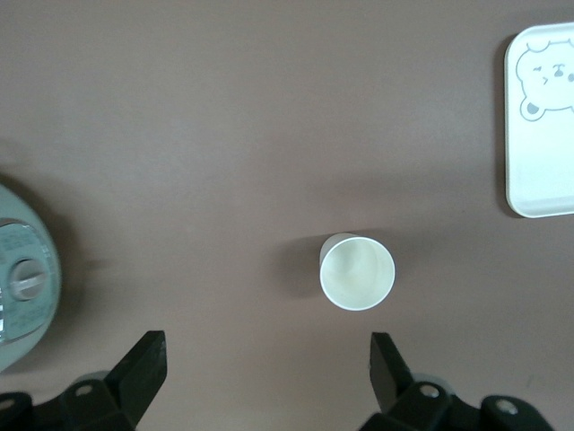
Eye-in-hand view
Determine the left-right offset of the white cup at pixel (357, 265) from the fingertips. 95 millimeters to the right
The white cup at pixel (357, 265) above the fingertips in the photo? yes
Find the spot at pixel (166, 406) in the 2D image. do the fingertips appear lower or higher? higher
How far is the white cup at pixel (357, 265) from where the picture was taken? 437 millimeters
